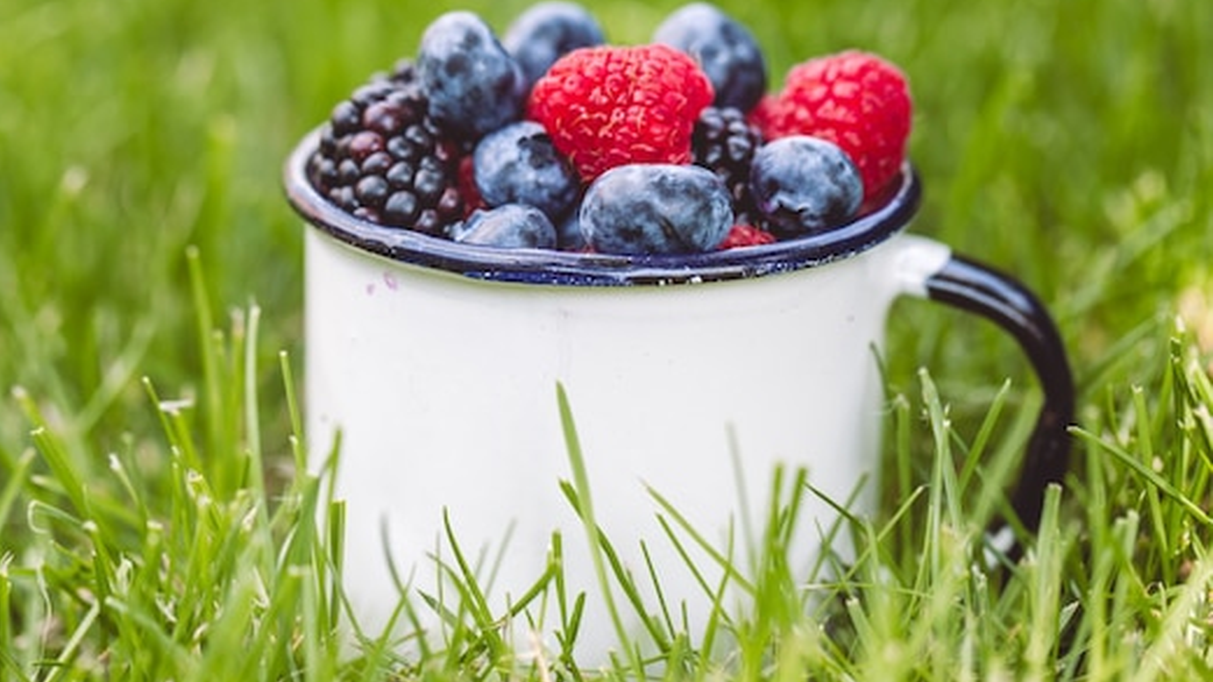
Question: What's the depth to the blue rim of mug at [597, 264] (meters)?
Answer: 0.32 m

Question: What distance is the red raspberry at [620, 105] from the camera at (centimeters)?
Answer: 33 cm

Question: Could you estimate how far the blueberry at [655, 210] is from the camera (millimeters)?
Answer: 317 mm

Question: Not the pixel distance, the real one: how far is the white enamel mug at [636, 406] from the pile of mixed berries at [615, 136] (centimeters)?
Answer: 3 cm

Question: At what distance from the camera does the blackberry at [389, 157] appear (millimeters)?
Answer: 339 mm

